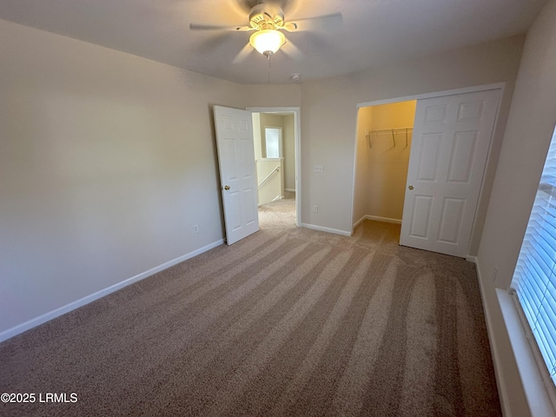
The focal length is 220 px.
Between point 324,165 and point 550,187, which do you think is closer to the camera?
point 550,187

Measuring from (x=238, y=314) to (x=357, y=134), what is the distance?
116 inches

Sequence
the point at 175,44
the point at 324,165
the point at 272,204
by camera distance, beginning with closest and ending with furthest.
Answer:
the point at 175,44 → the point at 324,165 → the point at 272,204

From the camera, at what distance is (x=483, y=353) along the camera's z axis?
153 cm

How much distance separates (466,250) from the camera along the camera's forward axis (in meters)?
2.77

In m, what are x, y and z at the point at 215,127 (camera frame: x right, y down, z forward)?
(-0.85, -1.11, 3.01)

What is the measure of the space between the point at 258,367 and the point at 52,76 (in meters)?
2.81

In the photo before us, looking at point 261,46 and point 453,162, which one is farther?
point 453,162

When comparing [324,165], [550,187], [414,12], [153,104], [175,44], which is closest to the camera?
[550,187]

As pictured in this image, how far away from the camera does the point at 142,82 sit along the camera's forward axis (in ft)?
7.76

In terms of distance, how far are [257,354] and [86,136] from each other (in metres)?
2.42

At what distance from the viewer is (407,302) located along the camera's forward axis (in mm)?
2055

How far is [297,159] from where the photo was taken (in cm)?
383

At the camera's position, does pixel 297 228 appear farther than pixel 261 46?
Yes

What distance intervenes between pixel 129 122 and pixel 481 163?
12.8ft

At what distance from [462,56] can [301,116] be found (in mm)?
2033

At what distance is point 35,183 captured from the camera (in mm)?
1825

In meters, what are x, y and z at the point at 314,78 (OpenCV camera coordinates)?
(0.55, -1.94, 3.28)

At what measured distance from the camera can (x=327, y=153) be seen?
3.57m

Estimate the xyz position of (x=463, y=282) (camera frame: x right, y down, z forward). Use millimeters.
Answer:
(1957, 784, 2320)

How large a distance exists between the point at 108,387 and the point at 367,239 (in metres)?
3.35

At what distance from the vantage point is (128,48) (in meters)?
2.11

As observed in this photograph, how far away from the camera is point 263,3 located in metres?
1.47
